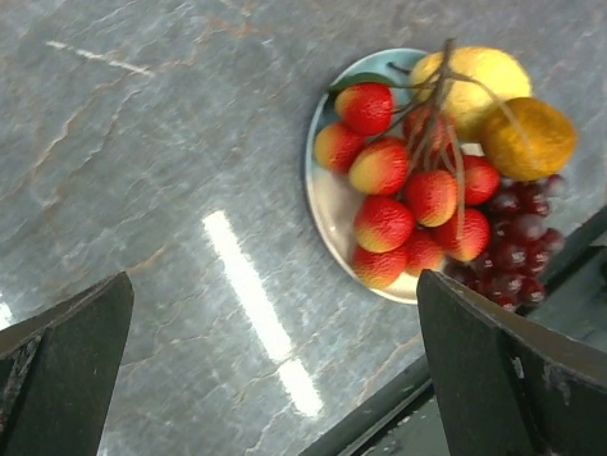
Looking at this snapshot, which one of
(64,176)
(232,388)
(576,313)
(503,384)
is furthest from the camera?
(576,313)

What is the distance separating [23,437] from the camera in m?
0.09

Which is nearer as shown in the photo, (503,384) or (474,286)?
(503,384)

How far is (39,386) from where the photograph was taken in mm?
90

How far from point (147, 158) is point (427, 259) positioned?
214mm

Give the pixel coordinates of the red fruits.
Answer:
(412, 192)

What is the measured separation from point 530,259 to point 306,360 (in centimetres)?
17.8

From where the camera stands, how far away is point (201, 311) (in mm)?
343

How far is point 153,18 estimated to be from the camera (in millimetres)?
335

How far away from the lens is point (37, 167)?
0.30 m

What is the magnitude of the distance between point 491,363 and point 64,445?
0.09 m

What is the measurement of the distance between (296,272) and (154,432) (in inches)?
5.77

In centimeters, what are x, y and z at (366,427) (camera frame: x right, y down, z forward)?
(5.1, 16.0, 40.8)

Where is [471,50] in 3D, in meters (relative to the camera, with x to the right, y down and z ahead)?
(0.126, -0.133, 0.378)

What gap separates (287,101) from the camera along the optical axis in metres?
0.38

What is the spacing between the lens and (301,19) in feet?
1.27

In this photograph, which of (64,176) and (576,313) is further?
(576,313)

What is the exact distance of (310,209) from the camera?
0.39m
